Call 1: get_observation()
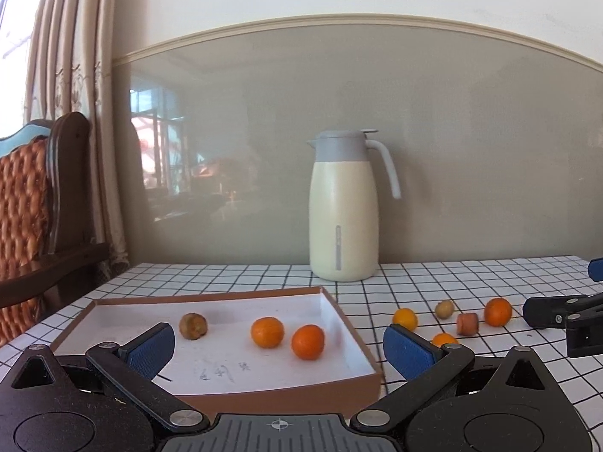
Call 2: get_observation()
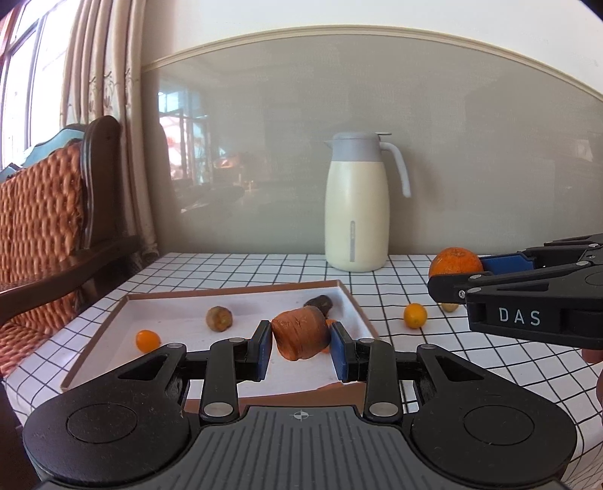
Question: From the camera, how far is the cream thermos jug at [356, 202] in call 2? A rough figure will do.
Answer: About 51 cm from the camera.

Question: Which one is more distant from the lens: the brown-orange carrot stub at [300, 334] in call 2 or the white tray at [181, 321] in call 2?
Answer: I'd go with the white tray.

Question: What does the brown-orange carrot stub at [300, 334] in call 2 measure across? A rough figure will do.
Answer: Close to 3 cm.

